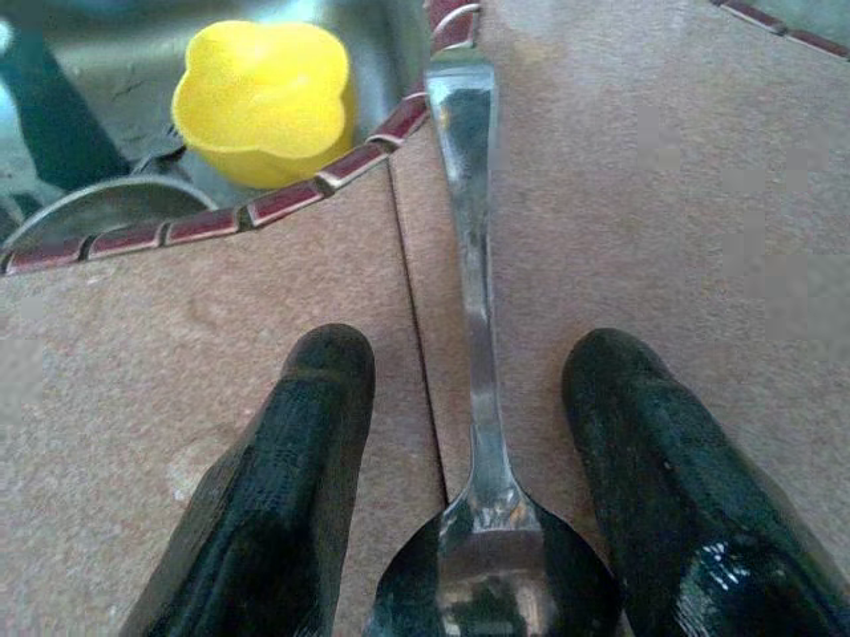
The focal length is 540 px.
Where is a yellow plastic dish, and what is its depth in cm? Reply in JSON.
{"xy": [263, 96], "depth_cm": 31.3}
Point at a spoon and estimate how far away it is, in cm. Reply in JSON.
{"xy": [494, 567], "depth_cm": 8.1}
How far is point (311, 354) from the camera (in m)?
0.096
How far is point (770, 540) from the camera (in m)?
0.055
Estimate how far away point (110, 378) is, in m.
0.115
